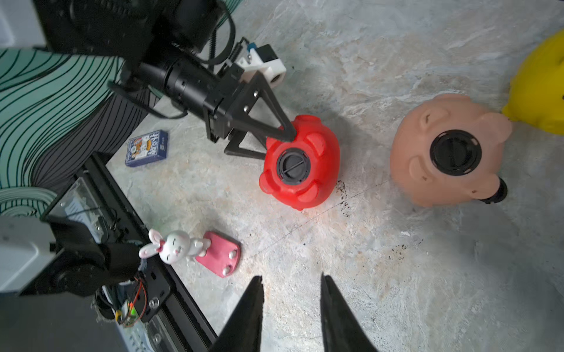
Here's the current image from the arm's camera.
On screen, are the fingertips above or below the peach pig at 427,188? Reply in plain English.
In the photo, the fingertips are below the peach pig at 427,188.
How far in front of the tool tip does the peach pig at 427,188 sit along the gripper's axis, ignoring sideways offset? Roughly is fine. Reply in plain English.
0.12 meters forward.
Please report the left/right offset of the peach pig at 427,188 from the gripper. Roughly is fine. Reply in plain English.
I'd say 0.15 meters right.
